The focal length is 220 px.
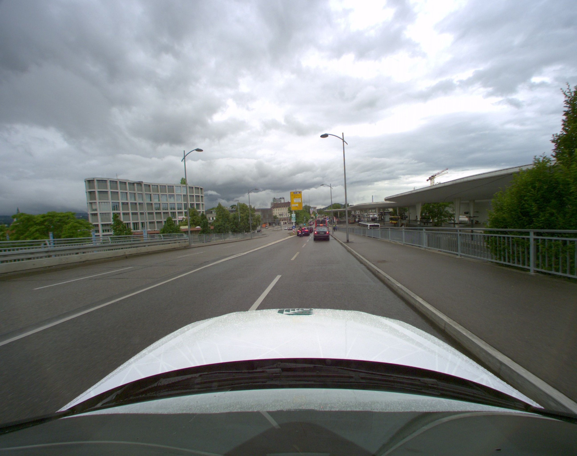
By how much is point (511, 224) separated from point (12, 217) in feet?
227

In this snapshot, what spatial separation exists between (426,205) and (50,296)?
53450mm

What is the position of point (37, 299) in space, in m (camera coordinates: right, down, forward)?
(-5.72, 1.61, 4.85)

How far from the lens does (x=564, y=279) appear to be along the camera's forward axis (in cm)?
428

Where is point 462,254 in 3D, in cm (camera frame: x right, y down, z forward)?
(571, 92, 725)

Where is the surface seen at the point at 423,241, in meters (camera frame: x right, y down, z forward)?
(6.05, 0.65, 10.01)

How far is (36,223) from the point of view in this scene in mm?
47486

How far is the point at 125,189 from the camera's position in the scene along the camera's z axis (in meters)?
77.4

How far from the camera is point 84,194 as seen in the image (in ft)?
240

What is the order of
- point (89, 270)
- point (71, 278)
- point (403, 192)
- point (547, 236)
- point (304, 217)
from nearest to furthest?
point (547, 236), point (71, 278), point (89, 270), point (403, 192), point (304, 217)

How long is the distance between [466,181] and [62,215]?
222ft

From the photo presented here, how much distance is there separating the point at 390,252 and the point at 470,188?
1178cm

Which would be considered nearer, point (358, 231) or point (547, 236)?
point (547, 236)

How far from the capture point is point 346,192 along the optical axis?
1711 centimetres

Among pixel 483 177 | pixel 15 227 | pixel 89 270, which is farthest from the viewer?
pixel 15 227

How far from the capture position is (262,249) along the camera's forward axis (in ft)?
47.5

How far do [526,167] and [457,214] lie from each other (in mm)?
21912

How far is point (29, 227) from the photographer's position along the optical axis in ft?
143

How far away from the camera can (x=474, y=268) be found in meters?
5.67

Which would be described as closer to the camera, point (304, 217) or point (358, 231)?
point (358, 231)

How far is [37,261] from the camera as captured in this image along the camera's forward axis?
8584 millimetres

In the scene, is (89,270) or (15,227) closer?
(89,270)

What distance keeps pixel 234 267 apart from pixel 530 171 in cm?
859
